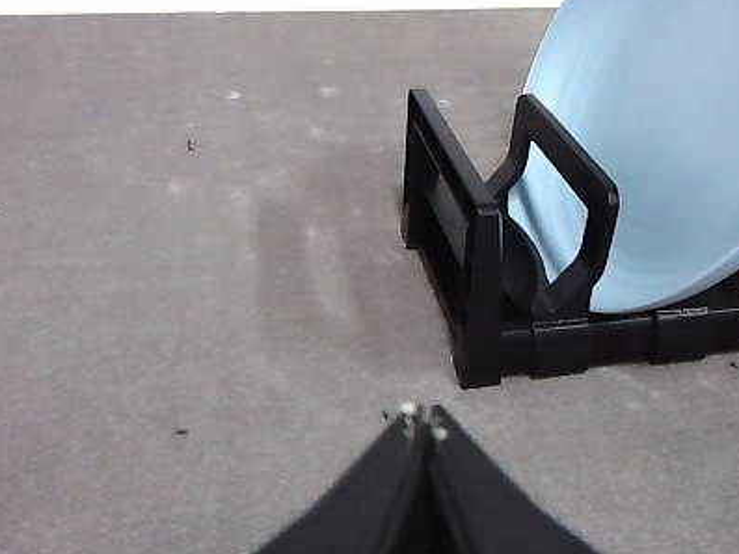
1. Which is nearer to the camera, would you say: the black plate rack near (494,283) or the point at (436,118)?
The black plate rack near (494,283).
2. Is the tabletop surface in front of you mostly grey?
Yes, mostly grey.
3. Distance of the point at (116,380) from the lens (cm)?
32.1 cm.
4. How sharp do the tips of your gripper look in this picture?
The gripper tips look blurry and out of focus.
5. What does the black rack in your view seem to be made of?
Probably plastic.
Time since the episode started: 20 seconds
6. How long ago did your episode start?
20 seconds ago.
